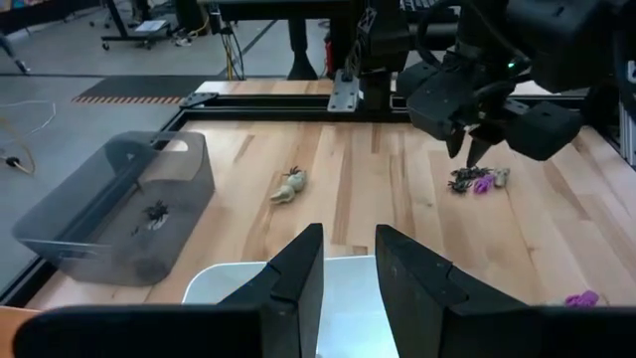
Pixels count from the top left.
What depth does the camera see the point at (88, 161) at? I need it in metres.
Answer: 0.426m
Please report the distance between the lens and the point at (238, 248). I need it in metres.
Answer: 0.382m
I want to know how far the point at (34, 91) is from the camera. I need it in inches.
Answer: 117.2in
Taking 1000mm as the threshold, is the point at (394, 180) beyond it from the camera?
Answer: no
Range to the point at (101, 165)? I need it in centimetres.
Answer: 44.8cm
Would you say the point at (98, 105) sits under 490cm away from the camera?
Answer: yes
